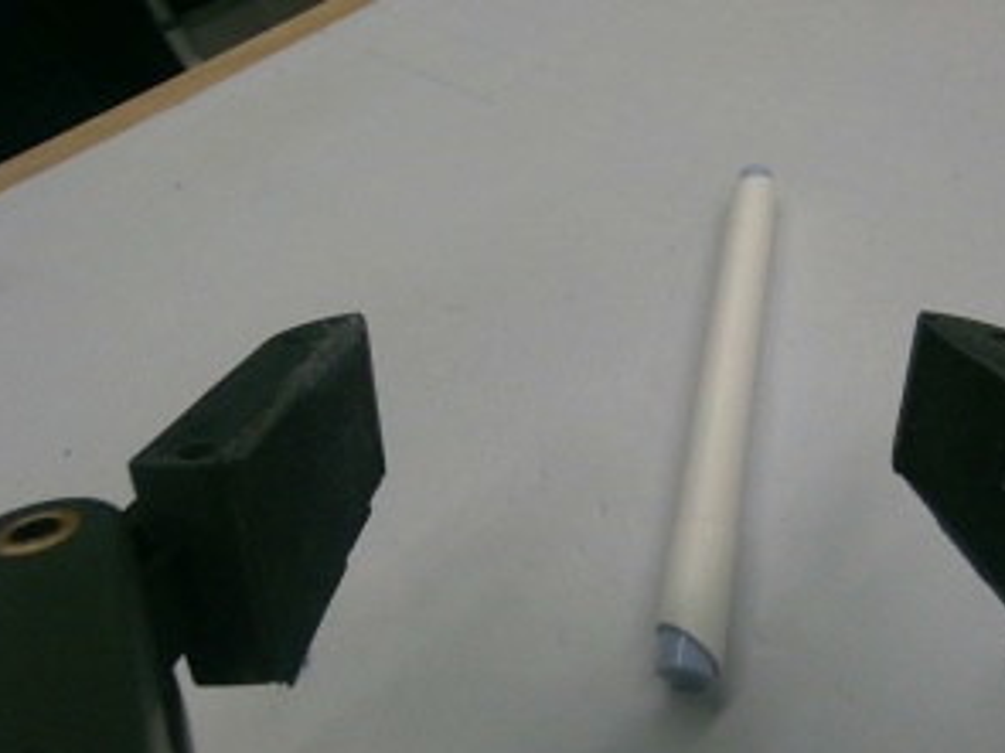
Input: Is the white tube at (x=696, y=604) more than 0.028 meters in width? (Y/N)
Output: N
Input: What depth would a depth sensor at the camera report for the white tube at (x=696, y=604)? (in m) Roughly is fine.
Output: 0.14 meters
